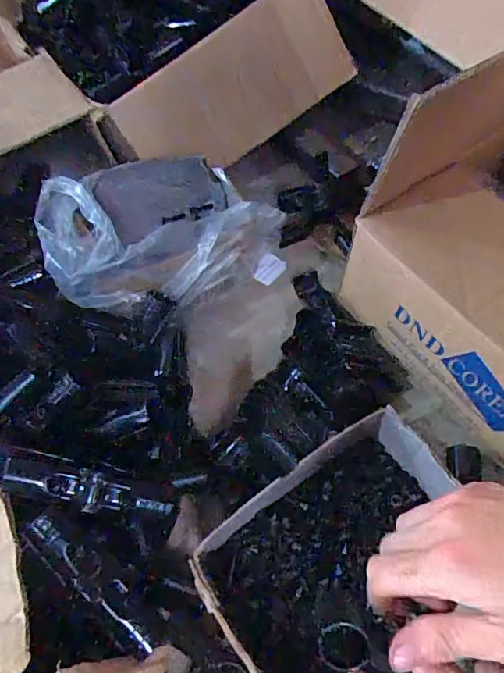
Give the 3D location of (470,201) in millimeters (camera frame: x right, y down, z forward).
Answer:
(217, -134, 501)

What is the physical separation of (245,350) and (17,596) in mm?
322

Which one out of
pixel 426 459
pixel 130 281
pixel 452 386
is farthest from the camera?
pixel 130 281

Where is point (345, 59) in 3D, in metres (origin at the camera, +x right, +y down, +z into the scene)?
(0.123, -0.365, 0.665)

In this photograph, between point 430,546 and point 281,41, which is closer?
point 430,546

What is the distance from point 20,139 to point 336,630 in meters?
0.606

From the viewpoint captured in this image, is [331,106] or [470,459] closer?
[470,459]

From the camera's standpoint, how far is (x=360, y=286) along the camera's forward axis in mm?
508

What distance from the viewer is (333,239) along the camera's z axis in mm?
632

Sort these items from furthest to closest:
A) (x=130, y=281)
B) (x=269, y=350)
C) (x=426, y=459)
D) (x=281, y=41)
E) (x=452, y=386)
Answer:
(x=281, y=41) > (x=269, y=350) > (x=130, y=281) > (x=452, y=386) > (x=426, y=459)

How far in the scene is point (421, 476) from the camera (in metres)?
0.441

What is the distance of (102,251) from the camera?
1.661 feet

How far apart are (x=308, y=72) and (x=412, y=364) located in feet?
1.404

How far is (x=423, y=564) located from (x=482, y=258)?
0.299 meters

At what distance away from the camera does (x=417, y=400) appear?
0.521m

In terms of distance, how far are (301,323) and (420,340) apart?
12.8cm

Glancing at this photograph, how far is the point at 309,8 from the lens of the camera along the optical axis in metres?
0.631

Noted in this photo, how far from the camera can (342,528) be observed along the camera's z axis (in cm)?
43.9

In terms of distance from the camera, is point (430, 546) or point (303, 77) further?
point (303, 77)

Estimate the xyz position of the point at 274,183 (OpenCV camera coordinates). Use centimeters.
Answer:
(3.2, -21.7, 71.7)

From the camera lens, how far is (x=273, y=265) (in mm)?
631

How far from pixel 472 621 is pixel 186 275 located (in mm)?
387

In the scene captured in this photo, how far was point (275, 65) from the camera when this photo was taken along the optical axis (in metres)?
0.664
